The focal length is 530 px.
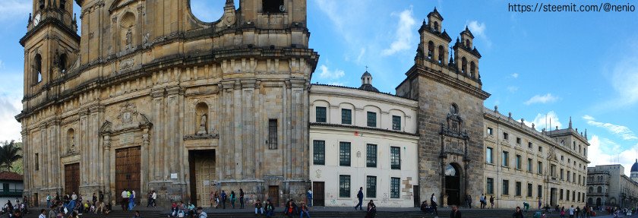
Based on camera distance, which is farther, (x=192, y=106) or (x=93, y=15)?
(x=93, y=15)

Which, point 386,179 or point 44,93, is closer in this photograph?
point 386,179

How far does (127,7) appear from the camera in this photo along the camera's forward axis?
38.2 meters

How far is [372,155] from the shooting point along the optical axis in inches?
1422

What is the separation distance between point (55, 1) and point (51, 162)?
14.6 m

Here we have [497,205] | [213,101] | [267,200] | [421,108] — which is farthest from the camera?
[497,205]

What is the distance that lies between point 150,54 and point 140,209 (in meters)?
10.6

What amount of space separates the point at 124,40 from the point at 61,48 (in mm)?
13178

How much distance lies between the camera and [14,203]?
178 feet

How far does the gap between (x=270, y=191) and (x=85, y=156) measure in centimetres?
1677

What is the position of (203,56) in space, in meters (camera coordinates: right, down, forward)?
(-7.10, -3.23, 32.53)

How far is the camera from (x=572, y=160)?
228ft

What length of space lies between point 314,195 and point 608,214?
164ft

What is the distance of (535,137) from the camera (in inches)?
2223

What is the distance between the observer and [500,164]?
48781 mm

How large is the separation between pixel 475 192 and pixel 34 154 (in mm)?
39307

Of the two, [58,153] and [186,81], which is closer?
[186,81]

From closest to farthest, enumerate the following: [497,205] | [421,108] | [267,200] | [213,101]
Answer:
1. [267,200]
2. [213,101]
3. [421,108]
4. [497,205]

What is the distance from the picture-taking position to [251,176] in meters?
31.4

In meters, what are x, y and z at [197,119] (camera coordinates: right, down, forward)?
(-7.79, 0.68, 33.91)

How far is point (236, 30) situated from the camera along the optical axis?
3262 cm

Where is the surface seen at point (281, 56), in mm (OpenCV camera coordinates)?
(-2272, -3166, 31859)

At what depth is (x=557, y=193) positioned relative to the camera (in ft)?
202
